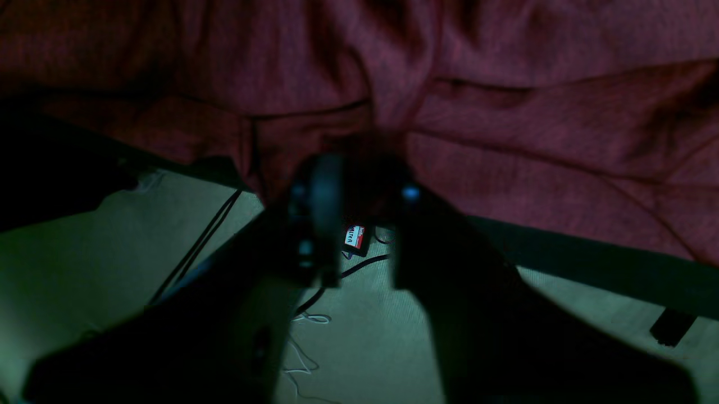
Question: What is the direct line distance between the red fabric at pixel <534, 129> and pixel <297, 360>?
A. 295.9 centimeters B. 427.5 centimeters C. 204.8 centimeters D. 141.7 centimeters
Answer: D. 141.7 centimeters

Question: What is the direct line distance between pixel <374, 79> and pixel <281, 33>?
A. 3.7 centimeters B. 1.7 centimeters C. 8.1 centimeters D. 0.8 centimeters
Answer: A. 3.7 centimeters

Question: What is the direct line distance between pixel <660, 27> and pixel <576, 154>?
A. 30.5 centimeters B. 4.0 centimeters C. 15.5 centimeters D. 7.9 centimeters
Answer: B. 4.0 centimeters

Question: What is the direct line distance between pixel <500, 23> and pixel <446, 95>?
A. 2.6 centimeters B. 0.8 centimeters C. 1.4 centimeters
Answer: A. 2.6 centimeters

